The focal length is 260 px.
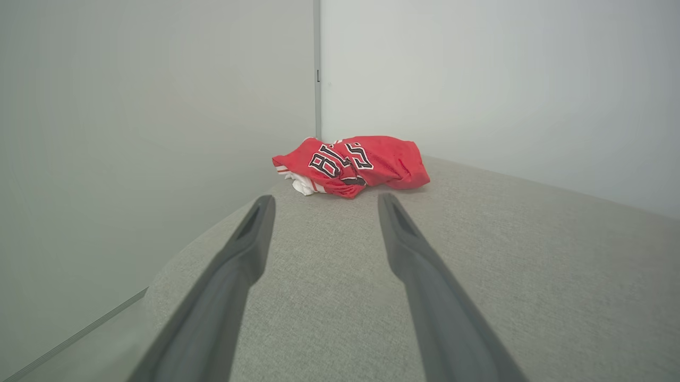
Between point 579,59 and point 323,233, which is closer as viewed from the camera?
point 323,233

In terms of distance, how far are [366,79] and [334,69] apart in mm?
117

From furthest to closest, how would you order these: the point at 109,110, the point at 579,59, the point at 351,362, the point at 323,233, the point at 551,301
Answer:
the point at 579,59 > the point at 109,110 > the point at 323,233 > the point at 551,301 > the point at 351,362

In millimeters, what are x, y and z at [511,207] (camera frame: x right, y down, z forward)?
(240, 34, 356)

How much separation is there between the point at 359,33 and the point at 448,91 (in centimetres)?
29.9

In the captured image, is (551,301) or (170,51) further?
(170,51)

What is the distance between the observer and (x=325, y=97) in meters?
0.881

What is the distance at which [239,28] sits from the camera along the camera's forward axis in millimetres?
563

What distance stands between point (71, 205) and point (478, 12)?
868 mm

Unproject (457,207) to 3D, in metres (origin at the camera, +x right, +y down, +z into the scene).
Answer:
(0.162, 0.033, 0.357)

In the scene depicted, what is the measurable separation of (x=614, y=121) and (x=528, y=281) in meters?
0.512

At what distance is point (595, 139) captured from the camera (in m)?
0.534

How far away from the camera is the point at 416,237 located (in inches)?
3.13

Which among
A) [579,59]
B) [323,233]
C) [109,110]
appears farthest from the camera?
[579,59]

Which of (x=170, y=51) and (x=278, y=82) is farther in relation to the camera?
(x=278, y=82)

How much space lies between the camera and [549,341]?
20.1cm

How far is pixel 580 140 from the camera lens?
21.67 inches

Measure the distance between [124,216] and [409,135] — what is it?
2.317ft

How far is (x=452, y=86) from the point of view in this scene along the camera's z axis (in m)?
0.652

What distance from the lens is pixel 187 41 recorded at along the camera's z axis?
480 millimetres

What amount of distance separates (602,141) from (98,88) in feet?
3.121

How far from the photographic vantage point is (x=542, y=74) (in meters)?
0.545

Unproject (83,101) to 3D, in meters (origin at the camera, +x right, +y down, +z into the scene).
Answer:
(-0.391, -0.125, 0.377)
